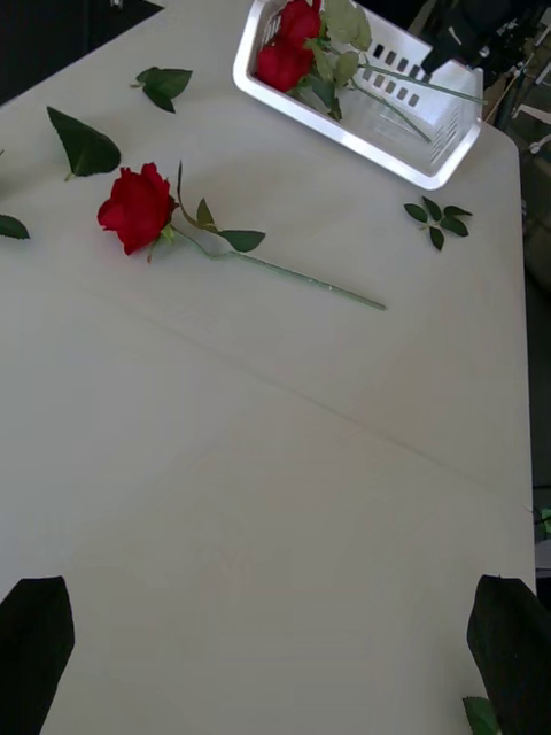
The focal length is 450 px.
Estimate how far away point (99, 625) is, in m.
0.299
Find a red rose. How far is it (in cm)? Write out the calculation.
Position in the image: (138, 210)
Edge pixels: (110, 230), (165, 179)
Size in pixels = √((165 - 110)² + (230 - 179)²) = 75 px
True size ≈ 7.3 cm
Depth = focal length × true size / size in pixels = 450 × 7.3 / 75 = 43.8 cm
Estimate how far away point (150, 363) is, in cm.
41.2
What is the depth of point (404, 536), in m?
0.407
